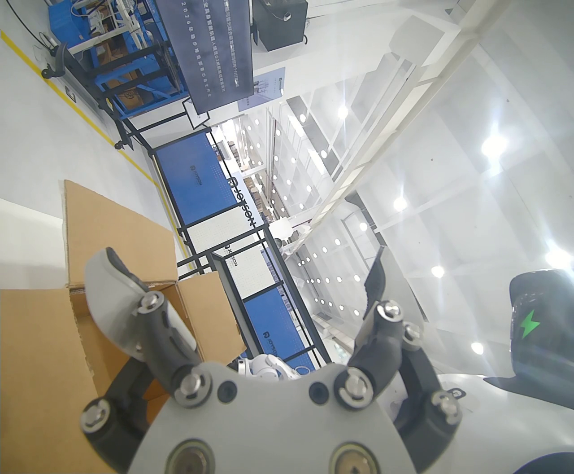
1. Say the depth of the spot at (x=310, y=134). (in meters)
5.60 m.
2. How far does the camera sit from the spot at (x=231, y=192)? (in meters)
3.32 m.
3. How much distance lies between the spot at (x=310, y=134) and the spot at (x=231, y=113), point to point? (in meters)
2.81 m.
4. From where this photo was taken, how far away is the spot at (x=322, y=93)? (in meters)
4.67 m.
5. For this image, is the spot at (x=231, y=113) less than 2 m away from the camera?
No.
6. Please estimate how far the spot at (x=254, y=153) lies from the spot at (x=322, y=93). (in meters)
2.33 m.
